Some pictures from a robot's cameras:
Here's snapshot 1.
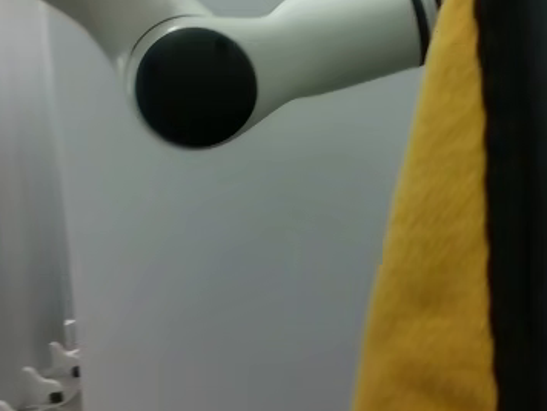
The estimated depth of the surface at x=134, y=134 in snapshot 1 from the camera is 76 centimetres.
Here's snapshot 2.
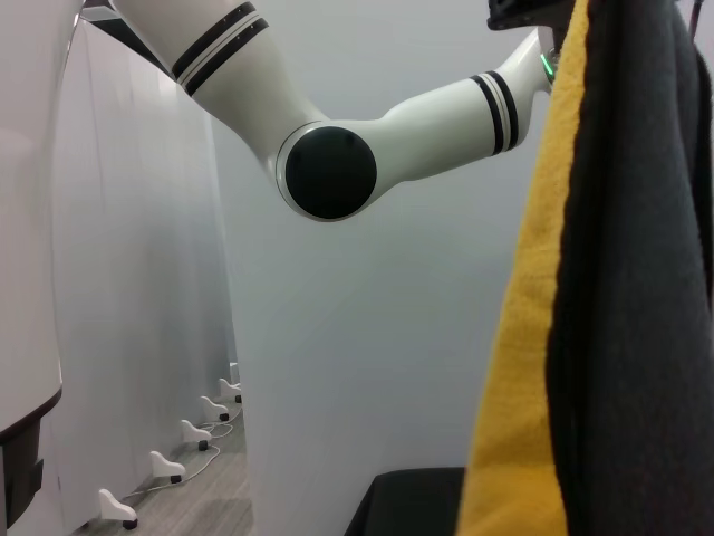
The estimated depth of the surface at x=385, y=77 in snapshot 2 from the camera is 72 centimetres.
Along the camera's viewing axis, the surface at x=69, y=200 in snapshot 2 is 233 centimetres out.
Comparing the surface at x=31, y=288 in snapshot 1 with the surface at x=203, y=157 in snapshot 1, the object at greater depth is the surface at x=31, y=288 in snapshot 1.
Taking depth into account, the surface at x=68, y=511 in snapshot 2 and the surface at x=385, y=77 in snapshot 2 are 203 centimetres apart.
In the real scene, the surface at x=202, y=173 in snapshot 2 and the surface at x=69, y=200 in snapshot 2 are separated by 117 centimetres, point to point.
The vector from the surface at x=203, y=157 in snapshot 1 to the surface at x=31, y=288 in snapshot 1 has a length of 277 centimetres.
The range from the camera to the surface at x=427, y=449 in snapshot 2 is 75 centimetres.
